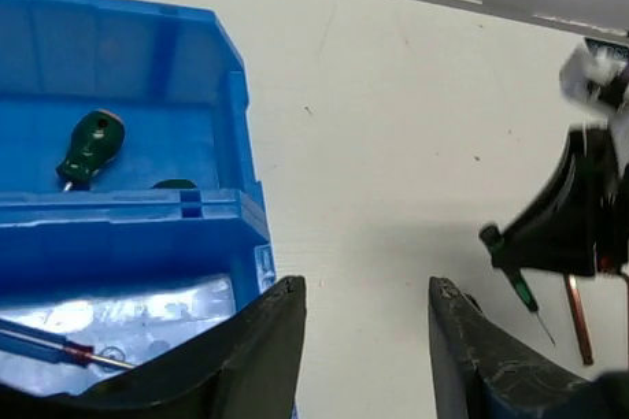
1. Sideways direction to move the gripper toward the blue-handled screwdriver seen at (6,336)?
Left
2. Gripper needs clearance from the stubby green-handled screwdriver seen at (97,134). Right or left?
Right
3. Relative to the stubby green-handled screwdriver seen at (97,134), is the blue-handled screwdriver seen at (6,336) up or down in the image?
Down
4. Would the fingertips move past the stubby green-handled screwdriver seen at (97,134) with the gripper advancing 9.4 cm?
No
